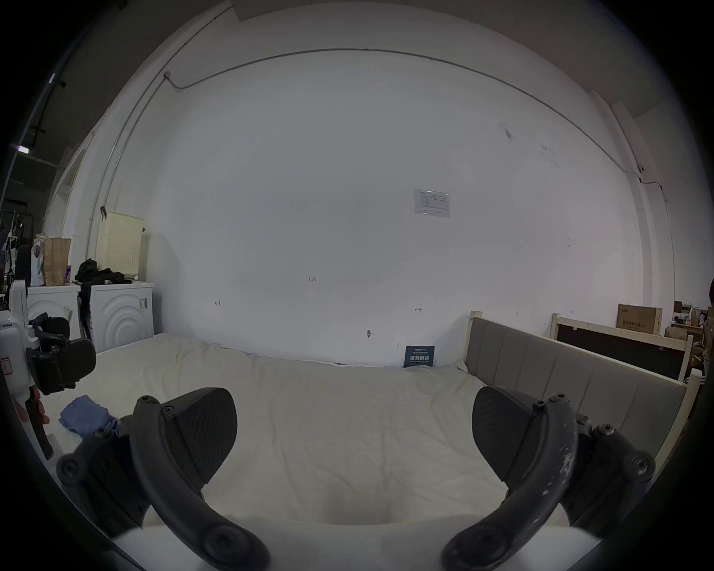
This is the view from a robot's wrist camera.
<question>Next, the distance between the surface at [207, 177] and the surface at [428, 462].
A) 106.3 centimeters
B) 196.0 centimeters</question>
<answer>B)</answer>
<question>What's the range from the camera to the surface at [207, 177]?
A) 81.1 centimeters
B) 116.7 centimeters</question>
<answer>B)</answer>
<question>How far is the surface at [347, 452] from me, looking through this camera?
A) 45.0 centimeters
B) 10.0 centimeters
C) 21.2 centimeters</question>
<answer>A)</answer>
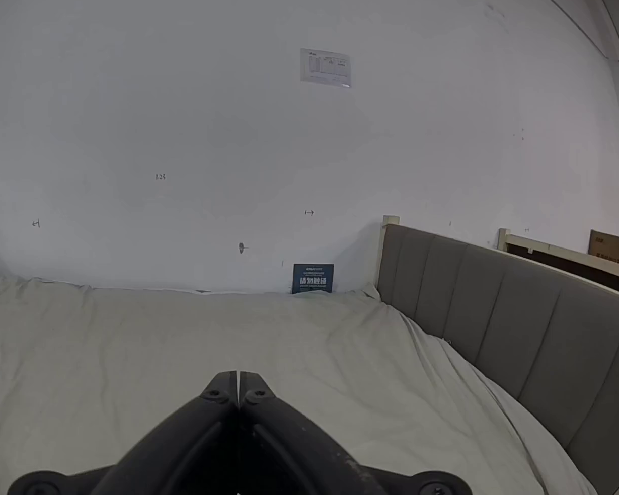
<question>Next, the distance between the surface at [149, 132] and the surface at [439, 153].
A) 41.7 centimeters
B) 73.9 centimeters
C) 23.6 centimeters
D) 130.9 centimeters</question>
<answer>D)</answer>
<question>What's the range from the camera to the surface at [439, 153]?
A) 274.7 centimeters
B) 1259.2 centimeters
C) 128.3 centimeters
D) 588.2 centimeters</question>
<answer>C)</answer>
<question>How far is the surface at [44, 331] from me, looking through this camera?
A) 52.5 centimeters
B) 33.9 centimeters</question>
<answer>A)</answer>
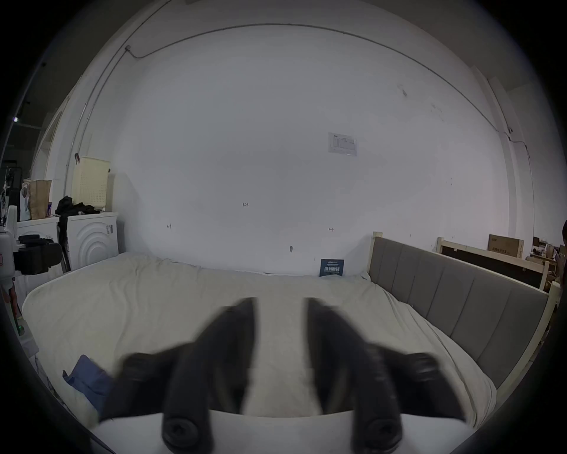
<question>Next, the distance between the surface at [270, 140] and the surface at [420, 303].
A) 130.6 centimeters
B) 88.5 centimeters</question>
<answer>A)</answer>
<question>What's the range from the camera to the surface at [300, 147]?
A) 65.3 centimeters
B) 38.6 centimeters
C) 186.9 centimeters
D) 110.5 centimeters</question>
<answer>D)</answer>
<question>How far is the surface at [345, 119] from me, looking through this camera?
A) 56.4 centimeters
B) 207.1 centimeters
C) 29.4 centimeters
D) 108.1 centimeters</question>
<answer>D)</answer>
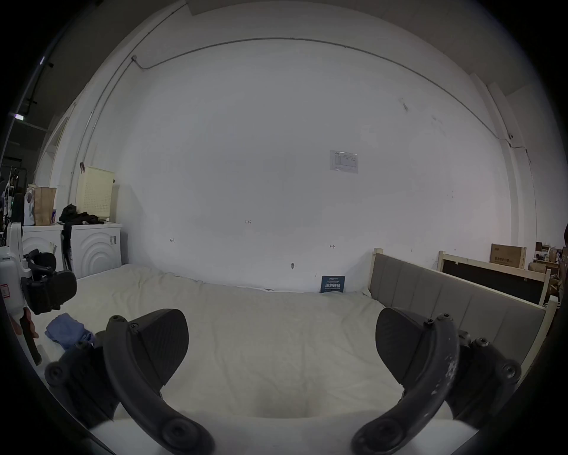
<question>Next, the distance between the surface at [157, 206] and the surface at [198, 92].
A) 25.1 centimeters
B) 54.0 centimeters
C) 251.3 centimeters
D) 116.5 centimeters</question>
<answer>D)</answer>
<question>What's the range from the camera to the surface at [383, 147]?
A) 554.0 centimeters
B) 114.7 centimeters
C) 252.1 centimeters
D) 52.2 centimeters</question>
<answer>B)</answer>
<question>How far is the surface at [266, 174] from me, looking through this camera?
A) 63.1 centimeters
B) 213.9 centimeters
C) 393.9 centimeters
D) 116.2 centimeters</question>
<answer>D)</answer>
